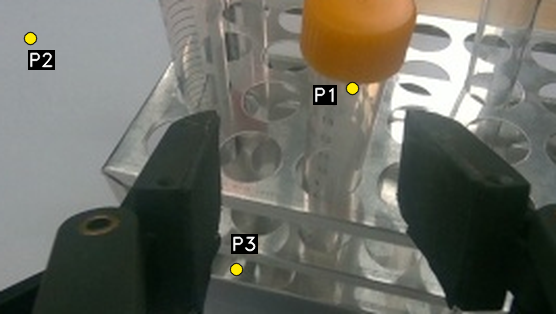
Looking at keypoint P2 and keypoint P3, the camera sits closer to keypoint P3.
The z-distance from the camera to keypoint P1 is 8.8cm.
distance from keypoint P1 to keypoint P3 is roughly 10.0cm
